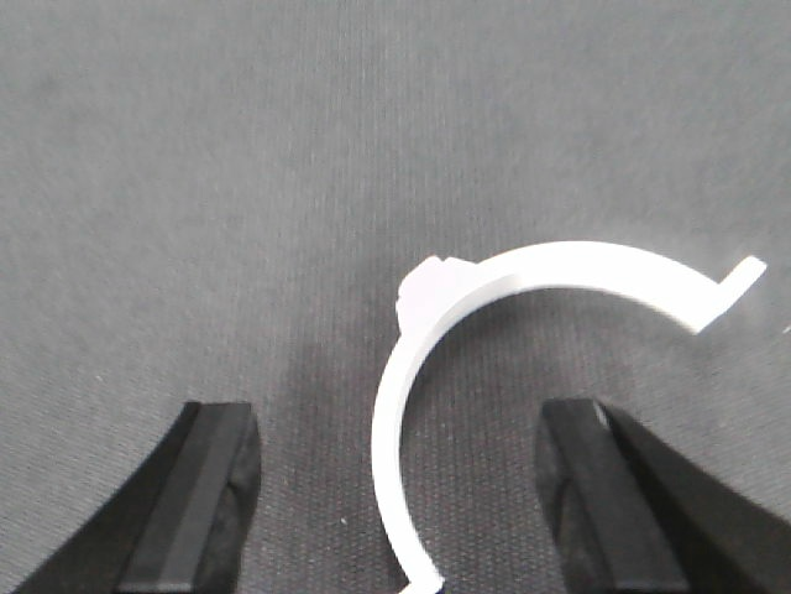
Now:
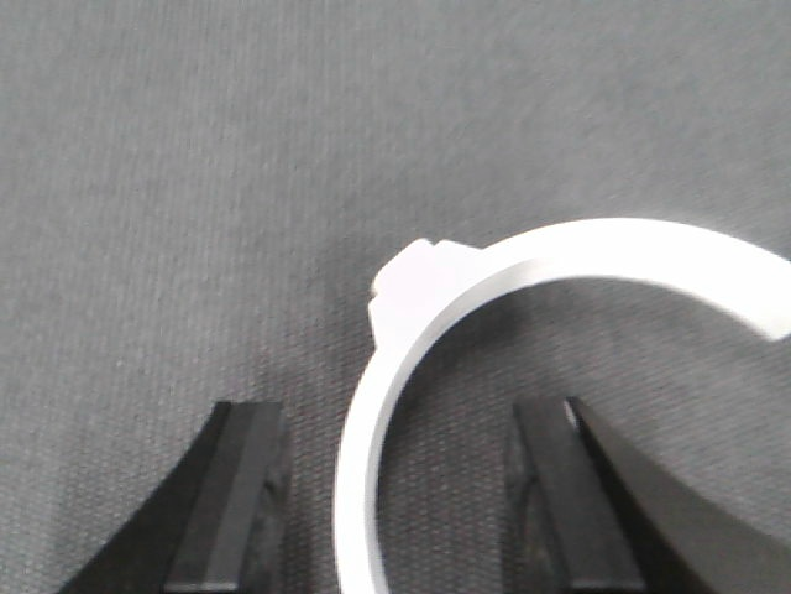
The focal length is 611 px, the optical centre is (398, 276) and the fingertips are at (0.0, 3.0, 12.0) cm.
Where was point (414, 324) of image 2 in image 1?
[428, 320]
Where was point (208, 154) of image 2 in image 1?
[273, 193]
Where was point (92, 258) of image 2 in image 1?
[187, 271]
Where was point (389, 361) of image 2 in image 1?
[408, 349]
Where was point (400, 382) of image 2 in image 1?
[416, 365]
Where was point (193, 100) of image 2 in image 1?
[261, 153]
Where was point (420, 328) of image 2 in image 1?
[432, 324]
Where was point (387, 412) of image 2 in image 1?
[407, 388]
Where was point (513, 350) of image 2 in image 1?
[503, 339]
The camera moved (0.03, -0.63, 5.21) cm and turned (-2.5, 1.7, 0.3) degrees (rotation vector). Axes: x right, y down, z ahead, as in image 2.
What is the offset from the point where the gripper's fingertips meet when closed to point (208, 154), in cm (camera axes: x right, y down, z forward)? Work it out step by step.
Same point in image 1: (273, 193)
Lens distortion: small
With the camera's turn undone = (273, 193) rotated by (2.5, -1.7, -0.3) degrees = (253, 166)
Shift in x = 253 - 208 = 45 px
Pixels from centre = 253 - 398 = -145 px
Depth = (focal length × move right - pixels from centre × move ahead) / shift = (611 × 0.03 - (-145) × 5.21) / 45 = (18.33 - (-755.45)) / 45 = 773.78 / 45 = 17.2 cm
Right of the camera = (x - centre x) × depth / focal length = (208 - 398) × 17.2 / 611 = -5.3 cm
Down from the camera = (y - centre y) × depth / focal length = (154 - 276) × 17.2 / 611 = -3.4 cm
From the fingertips = (right, down, depth) - fingertips = (-5.3, -3.4, 17.2) - (0.0, 3.0, 12.0) = (-5.3, -6.4, 5.2) cm
Between the fingers? no
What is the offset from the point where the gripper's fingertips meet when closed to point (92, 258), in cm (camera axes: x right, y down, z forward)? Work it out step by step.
Same point in image 1: (187, 271)
Lens distortion: small
With the camera's turn undone = (187, 271) rotated by (2.5, -1.7, -0.3) degrees = (166, 245)
Shift in x = 166 - 92 = 74 px
Pixels from centre = 166 - 398 = -232 px
Depth = (focal length × move right - pixels from centre × move ahead) / shift = (611 × 0.03 - (-232) × 5.21) / 74 = (18.33 - (-1208.72)) / 74 = 1227.05 / 74 = 16.6 cm
Right of the camera = (x - centre x) × depth / focal length = (92 - 398) × 16.6 / 611 = -8.3 cm
Down from the camera = (y - centre y) × depth / focal length = (258 - 276) × 16.6 / 611 = -0.5 cm
From the fingertips = (right, down, depth) - fingertips = (-8.3, -0.5, 16.6) - (0.0, 3.0, 12.0) = (-8.3, -3.5, 4.6) cm
Between the fingers? no
